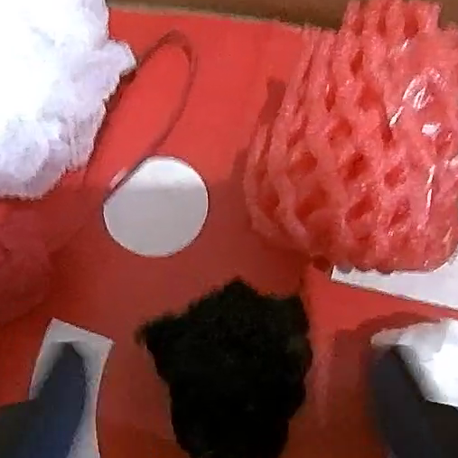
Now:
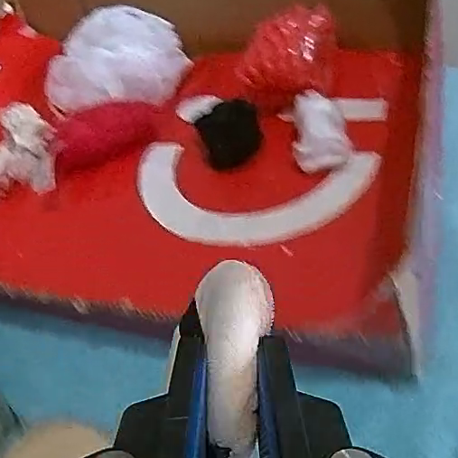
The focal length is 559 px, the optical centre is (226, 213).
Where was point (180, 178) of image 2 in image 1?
[117, 457]
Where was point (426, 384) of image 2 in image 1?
out of view
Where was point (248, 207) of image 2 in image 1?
out of view
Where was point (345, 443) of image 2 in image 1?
on the gripper
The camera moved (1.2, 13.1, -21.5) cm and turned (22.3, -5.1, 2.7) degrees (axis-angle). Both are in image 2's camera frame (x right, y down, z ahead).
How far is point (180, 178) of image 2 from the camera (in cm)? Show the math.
Match in image 1: (117, 457)
Lens distortion: too large to triangulate
Estimated depth ≈ 31.8 cm
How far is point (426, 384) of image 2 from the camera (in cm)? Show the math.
Match in image 1: out of view, so can't triangulate
Estimated depth ≈ 19.5 cm
